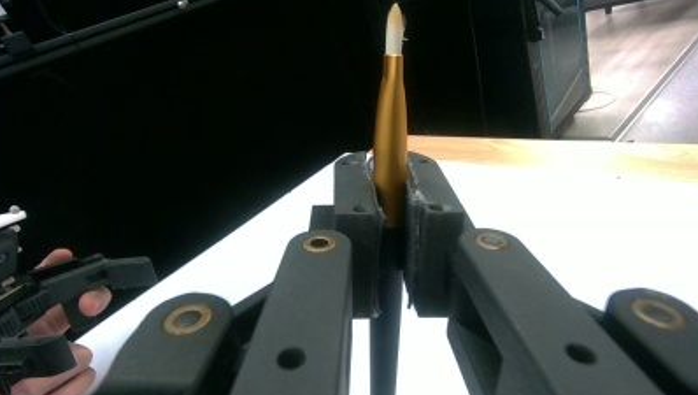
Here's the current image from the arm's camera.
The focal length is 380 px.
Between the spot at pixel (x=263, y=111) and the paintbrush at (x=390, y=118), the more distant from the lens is the spot at pixel (x=263, y=111).
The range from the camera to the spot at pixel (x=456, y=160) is 51 centimetres.
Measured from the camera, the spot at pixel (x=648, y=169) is 36 centimetres away.
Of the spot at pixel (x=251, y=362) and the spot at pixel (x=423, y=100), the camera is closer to the spot at pixel (x=251, y=362).
